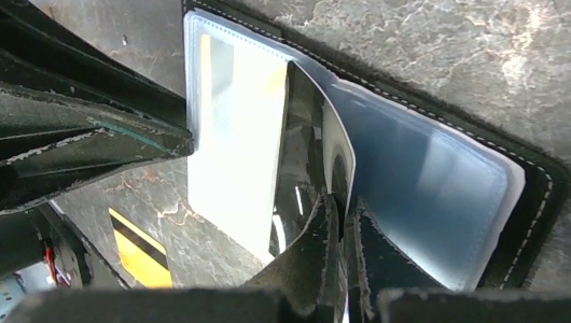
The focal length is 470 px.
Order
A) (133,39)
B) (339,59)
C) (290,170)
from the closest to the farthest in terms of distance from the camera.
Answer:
(339,59) → (290,170) → (133,39)

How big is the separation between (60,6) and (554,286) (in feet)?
1.05

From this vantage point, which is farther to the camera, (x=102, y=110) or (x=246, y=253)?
(x=246, y=253)

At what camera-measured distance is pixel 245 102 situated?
6.93 inches

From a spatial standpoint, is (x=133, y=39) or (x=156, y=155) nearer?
(x=156, y=155)

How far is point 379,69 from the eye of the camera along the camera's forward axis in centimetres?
13.4

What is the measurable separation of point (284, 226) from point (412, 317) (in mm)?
153

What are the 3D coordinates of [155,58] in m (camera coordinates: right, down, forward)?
(-0.063, -0.051, 0.239)

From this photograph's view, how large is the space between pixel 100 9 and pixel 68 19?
0.182 feet

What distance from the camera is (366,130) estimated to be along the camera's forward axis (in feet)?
0.45

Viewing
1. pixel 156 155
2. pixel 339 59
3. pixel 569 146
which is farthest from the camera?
pixel 156 155

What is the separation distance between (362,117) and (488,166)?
0.134ft

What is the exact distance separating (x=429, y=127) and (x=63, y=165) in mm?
149

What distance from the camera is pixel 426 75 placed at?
0.12m

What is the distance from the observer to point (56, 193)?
200mm

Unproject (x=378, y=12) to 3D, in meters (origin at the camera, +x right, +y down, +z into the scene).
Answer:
(0.026, -0.042, 0.128)

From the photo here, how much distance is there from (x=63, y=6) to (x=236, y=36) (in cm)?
19.9

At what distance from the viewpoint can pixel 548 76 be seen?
3.83 inches

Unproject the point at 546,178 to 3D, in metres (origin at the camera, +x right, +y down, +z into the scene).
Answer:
(0.061, 0.004, 0.102)

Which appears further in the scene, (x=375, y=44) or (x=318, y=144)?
(x=318, y=144)

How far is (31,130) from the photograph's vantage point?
0.612ft

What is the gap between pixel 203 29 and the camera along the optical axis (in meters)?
0.18

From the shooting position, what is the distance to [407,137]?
0.13 metres
